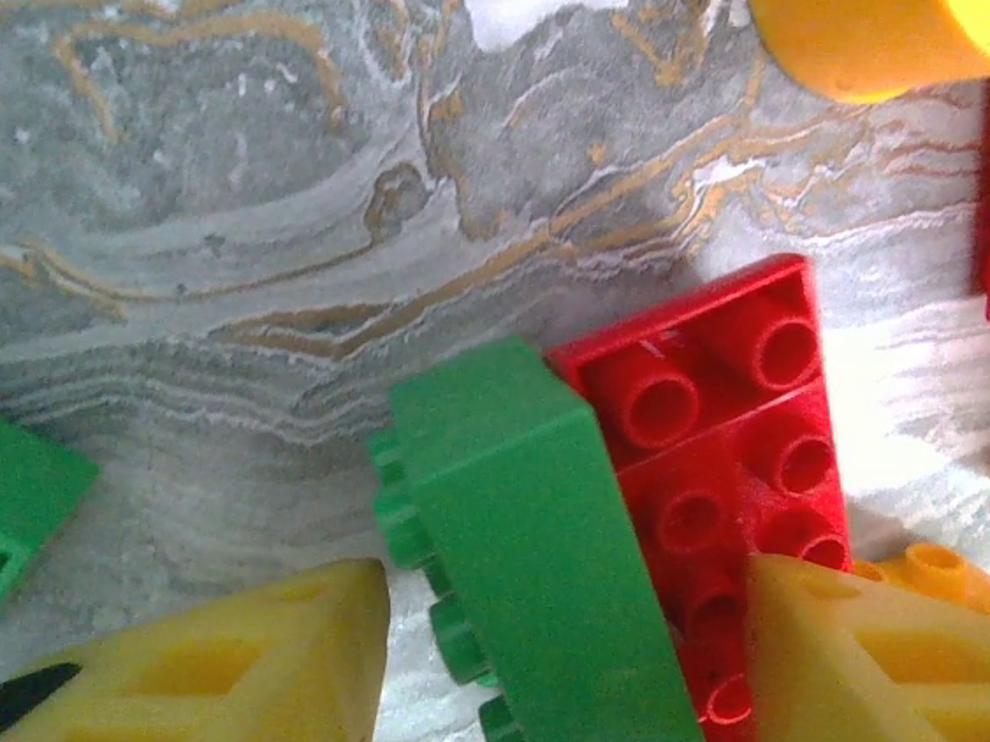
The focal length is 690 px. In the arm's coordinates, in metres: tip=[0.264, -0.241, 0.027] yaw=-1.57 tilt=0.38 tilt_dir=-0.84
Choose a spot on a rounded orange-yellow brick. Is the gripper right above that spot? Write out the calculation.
Rounded orange-yellow brick: pixel (876, 6)
Where the gripper would land: (559, 596)
Gap right in the image ≈ 0.034 m
Gap up in the image ≈ 0.074 m
Image right, in the arm's axes = (cos(yaw), sin(yaw)) = (cos(-1.57), sin(-1.57)) = (0.001, -1.000)
Image up, in the arm's axes = (-sin(yaw), cos(yaw)) = (1.000, 0.001)
Move = gap right × image right + gap up × image up = 0.034 × (0.001, -1.000) + 0.074 × (1.000, 0.001) = (0.074, -0.034) m
Goal = tip + move = (0.264, -0.241) + (0.074, -0.034) = (0.338, -0.275) m
Distance to move = √(0.074² + (-0.034)²) = 0.081 m
Lined up (within 0.02 m)? 0.081 ≥ 0.02, so no
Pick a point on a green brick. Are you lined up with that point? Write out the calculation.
Green brick: pixel (500, 501)
Where the gripper would land: (559, 596)
Gap right in the image ≈ -0.012 m
Gap up in the image ≈ 0.024 m
Image right, in the arm's axes = (cos(yaw), sin(yaw)) = (cos(-1.57), sin(-1.57)) = (0.001, -1.000)
Image up, in the arm's axes = (-sin(yaw), cos(yaw)) = (1.000, 0.001)
Move = gap right × image right + gap up × image up = -0.012 × (0.001, -1.000) + 0.024 × (1.000, 0.001) = (0.024, 0.012) m
Goal = tip + move = (0.264, -0.241) + (0.024, 0.012) = (0.288, -0.229) m
Distance to move = √(0.024² + 0.012²) = 0.027 m
Lined up (within 0.02 m)? 0.027 ≥ 0.02, so no
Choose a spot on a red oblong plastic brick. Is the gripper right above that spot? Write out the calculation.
Red oblong plastic brick: pixel (720, 384)
Where the gripper would land: (559, 596)
Gap right in the image ≈ 0.018 m
Gap up in the image ≈ 0.030 m
Image right, in the arm's axes = (cos(yaw), sin(yaw)) = (cos(-1.57), sin(-1.57)) = (0.001, -1.000)
Image up, in the arm's axes = (-sin(yaw), cos(yaw)) = (1.000, 0.001)
Move = gap right × image right + gap up × image up = 0.018 × (0.001, -1.000) + 0.030 × (1.000, 0.001) = (0.030, -0.018) m
Goal = tip + move = (0.264, -0.241) + (0.030, -0.018) = (0.294, -0.259) m
Distance to move = √(0.030² + (-0.018)²) = 0.035 m
Lined up (within 0.02 m)? 0.035 ≥ 0.02, so no
